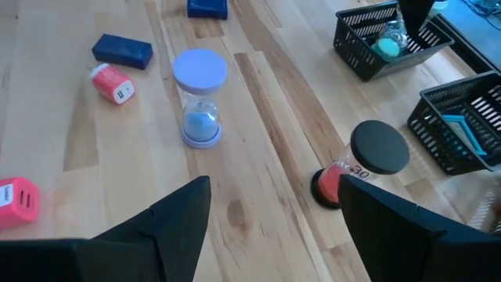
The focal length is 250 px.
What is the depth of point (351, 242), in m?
0.253
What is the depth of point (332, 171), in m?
0.245
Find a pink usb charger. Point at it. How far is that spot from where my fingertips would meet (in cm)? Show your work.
Where the fingertips would meet: at (280, 183), depth ≈ 10.9 cm
Pink usb charger: at (19, 196), depth ≈ 20.3 cm
Ahead = object depth - fingertip depth = 20.3 - 10.9 = 9.4 cm
Right of the fingertips ≈ -20.3 cm
Down from the fingertips ≈ 2.7 cm
Distance = √(ahead² + right² + down²) = √(9.4² + (-20.3)² + 2.7²) = 22.5 cm
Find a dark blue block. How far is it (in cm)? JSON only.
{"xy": [117, 50], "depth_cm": 31.2}
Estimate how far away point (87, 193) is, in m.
0.237
